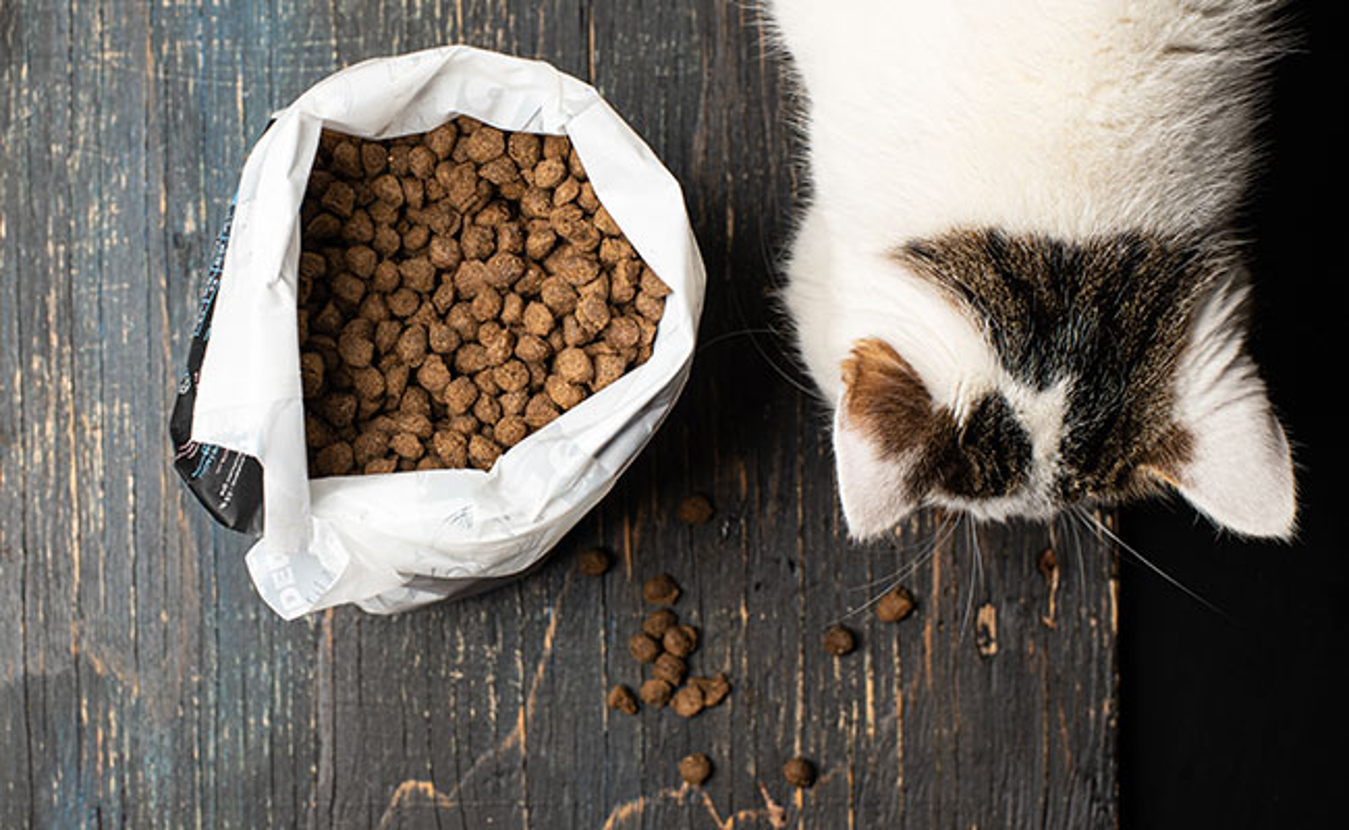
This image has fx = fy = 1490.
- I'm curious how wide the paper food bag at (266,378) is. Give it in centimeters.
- Just about 16 centimeters.
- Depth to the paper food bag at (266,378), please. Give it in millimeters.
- 365 millimeters, roughly.
